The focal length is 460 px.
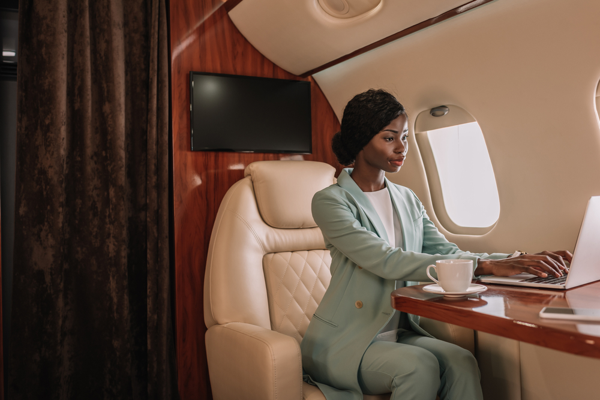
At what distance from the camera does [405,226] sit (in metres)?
1.61

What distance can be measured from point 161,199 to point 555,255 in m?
1.58

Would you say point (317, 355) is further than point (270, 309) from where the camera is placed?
No

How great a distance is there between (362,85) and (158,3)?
1.04 metres

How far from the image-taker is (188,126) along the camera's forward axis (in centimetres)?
212

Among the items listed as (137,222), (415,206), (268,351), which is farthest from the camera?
(137,222)

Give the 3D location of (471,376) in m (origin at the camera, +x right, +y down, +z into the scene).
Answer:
(0.50, 0.52, 1.33)

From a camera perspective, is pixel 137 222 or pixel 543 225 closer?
pixel 543 225

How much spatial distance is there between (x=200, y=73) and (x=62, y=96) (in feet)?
1.96

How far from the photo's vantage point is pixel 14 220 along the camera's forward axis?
207 cm

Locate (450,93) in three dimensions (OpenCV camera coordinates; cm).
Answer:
(65, -46, 196)

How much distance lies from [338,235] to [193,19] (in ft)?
4.34

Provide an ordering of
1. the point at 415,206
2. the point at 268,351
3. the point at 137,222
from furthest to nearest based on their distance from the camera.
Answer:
the point at 137,222 → the point at 415,206 → the point at 268,351

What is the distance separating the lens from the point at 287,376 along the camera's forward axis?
1.34 m

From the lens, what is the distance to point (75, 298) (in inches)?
79.0

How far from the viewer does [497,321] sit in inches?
32.8

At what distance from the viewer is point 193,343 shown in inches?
82.8

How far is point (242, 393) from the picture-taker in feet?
4.86

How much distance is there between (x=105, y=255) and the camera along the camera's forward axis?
2.02 meters

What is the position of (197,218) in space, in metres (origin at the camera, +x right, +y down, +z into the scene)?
(-0.48, 0.09, 2.12)

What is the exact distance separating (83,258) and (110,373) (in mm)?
522

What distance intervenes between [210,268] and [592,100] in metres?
1.51

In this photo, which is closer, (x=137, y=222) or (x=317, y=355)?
(x=317, y=355)
